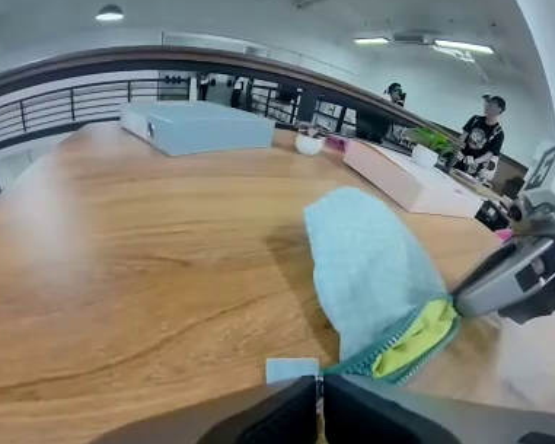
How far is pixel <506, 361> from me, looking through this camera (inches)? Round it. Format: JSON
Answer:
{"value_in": 4}
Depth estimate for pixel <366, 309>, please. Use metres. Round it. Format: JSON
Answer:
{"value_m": 0.14}
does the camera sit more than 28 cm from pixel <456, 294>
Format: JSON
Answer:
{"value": false}
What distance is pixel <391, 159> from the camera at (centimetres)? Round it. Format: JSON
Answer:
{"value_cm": 40}
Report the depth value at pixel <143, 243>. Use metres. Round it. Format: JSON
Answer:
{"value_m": 0.18}
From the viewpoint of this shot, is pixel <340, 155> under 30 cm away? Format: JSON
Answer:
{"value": false}
